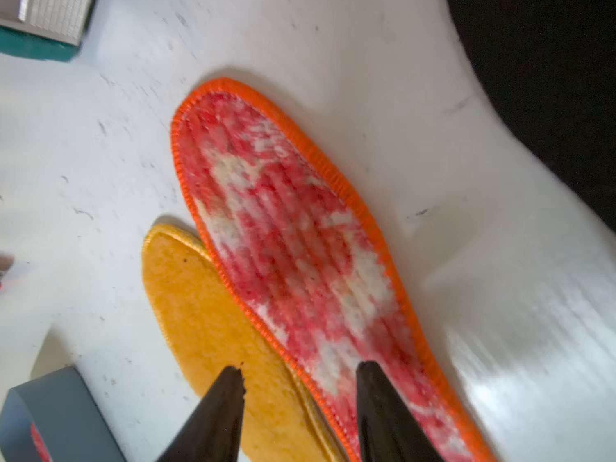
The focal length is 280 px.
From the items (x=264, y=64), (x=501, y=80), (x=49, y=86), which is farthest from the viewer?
(x=49, y=86)

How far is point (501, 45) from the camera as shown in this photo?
0.244 feet

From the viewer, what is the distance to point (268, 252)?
0.384ft

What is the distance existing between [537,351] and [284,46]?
12.8 centimetres

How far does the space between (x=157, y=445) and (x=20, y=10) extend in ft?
0.864

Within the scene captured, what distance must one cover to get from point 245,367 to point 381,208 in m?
0.101

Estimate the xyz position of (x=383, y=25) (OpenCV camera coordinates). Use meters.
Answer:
(0.023, -0.061, 0.087)

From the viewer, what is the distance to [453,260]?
0.094 m

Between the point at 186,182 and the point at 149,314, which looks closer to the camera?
the point at 186,182

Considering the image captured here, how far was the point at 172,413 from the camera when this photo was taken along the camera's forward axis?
192mm

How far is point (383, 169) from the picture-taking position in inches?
3.82

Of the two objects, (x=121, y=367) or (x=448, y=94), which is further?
(x=121, y=367)

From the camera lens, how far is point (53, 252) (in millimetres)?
222

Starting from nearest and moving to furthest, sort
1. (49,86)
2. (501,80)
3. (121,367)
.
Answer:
(501,80) < (49,86) < (121,367)

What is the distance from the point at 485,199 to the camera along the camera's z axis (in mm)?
85

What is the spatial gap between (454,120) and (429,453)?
0.081m

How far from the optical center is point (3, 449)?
0.984ft

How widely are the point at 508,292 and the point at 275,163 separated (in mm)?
88

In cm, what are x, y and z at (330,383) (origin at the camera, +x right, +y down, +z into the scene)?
(0.9, 6.0, 11.9)

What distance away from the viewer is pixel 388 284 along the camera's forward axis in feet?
0.326

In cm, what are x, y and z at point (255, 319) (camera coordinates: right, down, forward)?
(-2.4, 3.8, 12.7)

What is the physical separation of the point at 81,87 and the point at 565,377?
0.260 metres

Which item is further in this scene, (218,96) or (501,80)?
(218,96)
